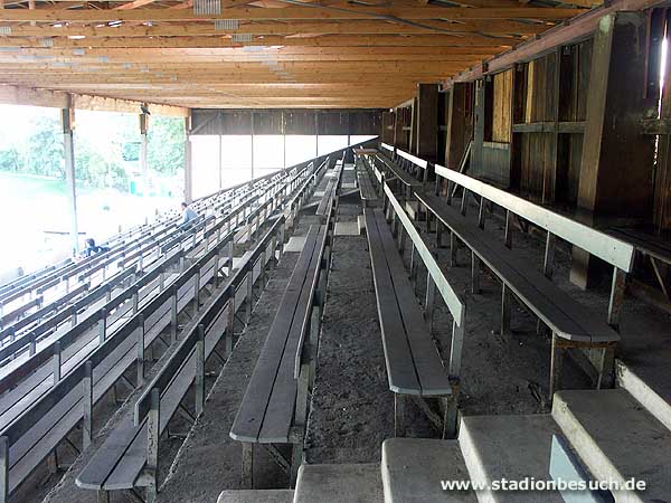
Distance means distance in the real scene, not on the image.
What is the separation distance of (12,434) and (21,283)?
6.33 metres

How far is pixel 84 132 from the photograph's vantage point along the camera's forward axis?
160ft

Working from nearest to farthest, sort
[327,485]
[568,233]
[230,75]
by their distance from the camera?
[327,485] → [568,233] → [230,75]

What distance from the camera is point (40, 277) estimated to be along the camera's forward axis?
8539 mm

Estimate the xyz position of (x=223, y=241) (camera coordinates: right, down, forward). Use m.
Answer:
(-1.28, -0.11, 6.93)

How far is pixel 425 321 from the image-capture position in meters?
3.49

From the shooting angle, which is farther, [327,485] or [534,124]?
[534,124]

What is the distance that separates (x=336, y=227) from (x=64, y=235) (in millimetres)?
12441

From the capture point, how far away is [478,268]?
4.32 m

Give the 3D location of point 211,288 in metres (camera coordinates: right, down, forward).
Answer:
(-1.56, 0.47, 7.71)

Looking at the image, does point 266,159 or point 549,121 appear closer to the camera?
point 549,121

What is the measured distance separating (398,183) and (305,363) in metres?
7.53

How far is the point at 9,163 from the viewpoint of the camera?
4528 centimetres

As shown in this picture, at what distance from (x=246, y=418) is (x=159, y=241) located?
7.13m

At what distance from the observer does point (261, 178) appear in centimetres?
2000

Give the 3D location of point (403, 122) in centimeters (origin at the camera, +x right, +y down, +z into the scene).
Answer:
(185, -353, 1670)

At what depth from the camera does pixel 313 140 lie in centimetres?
2362

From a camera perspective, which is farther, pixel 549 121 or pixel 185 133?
pixel 185 133

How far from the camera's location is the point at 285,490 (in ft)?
8.54

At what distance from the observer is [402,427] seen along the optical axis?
257 centimetres

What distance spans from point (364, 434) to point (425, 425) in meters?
0.29

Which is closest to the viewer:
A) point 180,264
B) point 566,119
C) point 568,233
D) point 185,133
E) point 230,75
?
point 568,233

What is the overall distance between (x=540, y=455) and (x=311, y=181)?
1169cm
